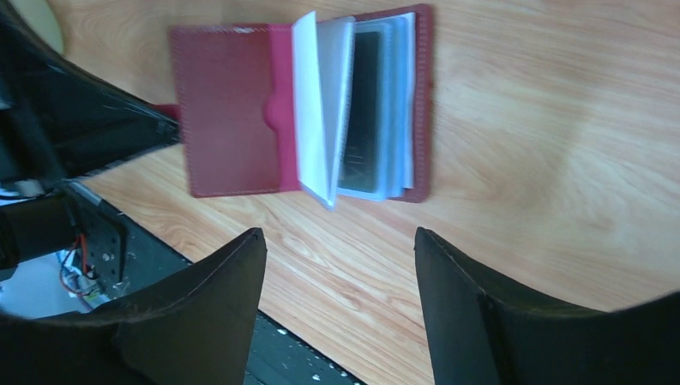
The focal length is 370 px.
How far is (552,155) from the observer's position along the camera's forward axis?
0.567ft

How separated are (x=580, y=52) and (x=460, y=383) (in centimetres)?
14.8

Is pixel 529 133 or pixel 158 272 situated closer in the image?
pixel 529 133

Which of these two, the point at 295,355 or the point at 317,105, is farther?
the point at 295,355

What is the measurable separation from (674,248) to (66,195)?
51.8cm

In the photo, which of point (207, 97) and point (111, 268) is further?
point (111, 268)

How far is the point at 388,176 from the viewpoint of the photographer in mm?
208

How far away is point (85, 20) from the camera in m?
0.337

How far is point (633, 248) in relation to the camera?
0.165m

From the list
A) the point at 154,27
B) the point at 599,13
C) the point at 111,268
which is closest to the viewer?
the point at 599,13

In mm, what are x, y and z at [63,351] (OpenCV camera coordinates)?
(-35, 20, 46)

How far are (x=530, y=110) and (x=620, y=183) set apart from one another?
5.0 cm

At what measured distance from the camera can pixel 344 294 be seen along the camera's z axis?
0.838 ft

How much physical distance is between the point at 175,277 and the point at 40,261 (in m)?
0.541

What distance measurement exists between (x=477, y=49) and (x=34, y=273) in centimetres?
61.4

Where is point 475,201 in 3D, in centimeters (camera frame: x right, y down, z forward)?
(7.2, 0.5, 19.6)

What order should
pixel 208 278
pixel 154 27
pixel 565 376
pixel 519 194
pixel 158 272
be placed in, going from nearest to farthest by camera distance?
pixel 565 376, pixel 208 278, pixel 519 194, pixel 154 27, pixel 158 272

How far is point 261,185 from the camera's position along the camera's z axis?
0.782 ft

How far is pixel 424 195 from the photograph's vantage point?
208 millimetres

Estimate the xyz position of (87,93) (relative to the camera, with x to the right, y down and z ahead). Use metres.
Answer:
(-0.146, -0.058, 0.210)

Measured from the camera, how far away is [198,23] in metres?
0.268

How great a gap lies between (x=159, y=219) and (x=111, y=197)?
8.0 cm

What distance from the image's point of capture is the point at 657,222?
158mm
